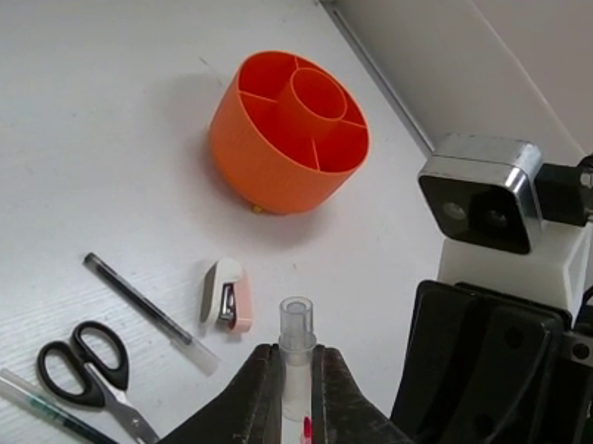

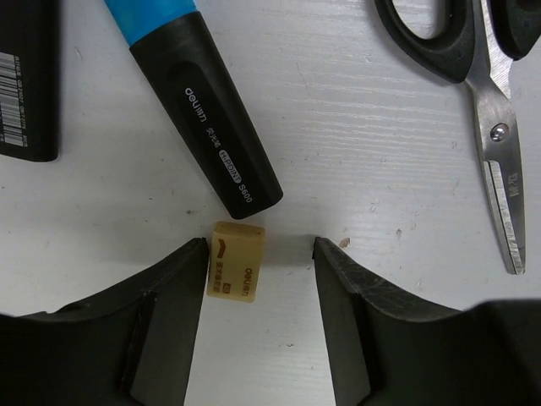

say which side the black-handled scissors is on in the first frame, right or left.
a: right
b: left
b: left
